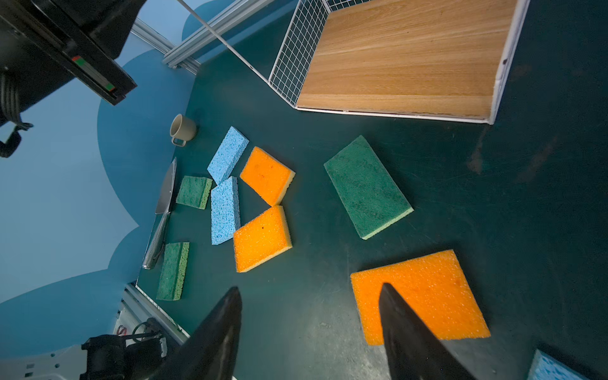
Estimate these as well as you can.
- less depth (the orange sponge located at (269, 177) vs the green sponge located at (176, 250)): the orange sponge
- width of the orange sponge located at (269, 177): 7 cm
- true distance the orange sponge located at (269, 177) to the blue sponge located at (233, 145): 16 cm
